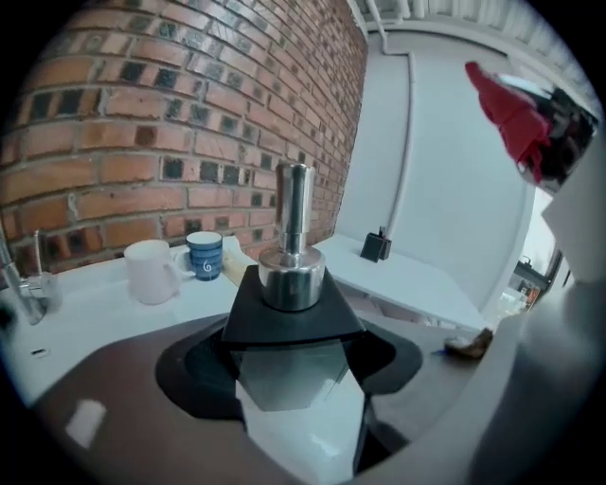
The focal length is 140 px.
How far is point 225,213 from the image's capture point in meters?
0.368

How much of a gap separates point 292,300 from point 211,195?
0.365 meters

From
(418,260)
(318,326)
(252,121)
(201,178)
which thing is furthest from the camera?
(418,260)

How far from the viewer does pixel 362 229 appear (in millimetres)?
1036

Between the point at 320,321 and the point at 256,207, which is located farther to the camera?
the point at 256,207

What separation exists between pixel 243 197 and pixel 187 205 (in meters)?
0.164

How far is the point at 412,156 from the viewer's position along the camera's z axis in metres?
0.749

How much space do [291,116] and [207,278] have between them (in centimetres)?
57.2

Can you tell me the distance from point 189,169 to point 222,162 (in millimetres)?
83

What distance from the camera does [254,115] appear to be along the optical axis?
0.312 meters

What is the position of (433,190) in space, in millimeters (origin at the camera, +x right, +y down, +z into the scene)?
(817, -331, 727)

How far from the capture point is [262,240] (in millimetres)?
529

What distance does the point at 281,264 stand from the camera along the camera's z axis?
0.265ft

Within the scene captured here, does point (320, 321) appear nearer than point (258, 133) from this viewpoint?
Yes

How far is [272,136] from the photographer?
0.394 m

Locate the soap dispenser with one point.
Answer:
(292, 276)

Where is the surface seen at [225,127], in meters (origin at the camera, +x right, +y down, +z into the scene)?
(-0.203, -0.284, 0.271)

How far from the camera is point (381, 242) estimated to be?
634 mm
